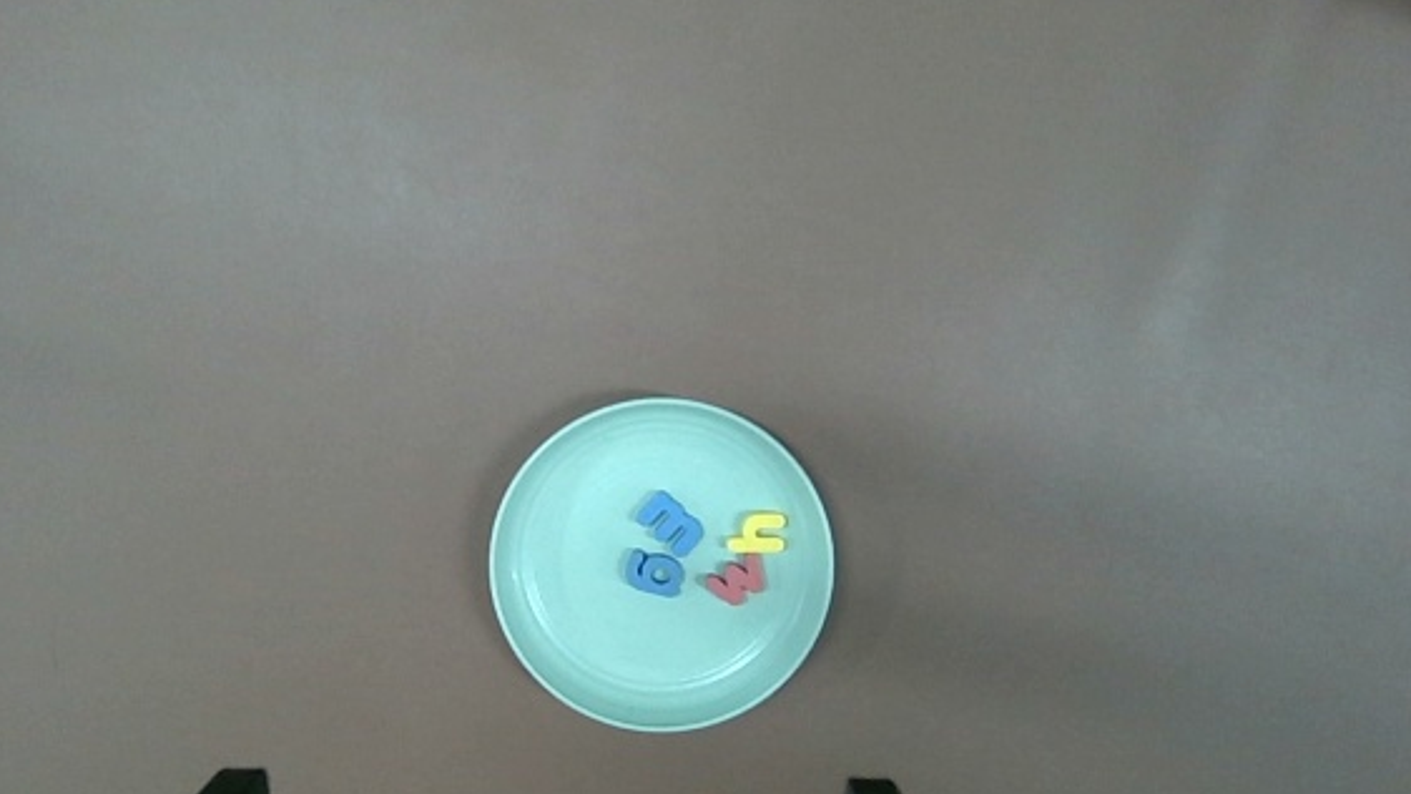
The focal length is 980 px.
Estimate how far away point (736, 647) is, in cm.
59.3
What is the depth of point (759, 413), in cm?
57.6
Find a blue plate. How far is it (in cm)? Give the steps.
Location: (621, 516)
Edge pixels: (490, 565), (832, 565)
Apparent span = 832 − 490 = 342 px
Actual span ≈ 19.9 cm
Depth = focal length × actual span ÷ apparent span = 980 × 19.9 ÷ 342 = 57.0 cm
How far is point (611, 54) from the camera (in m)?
0.547
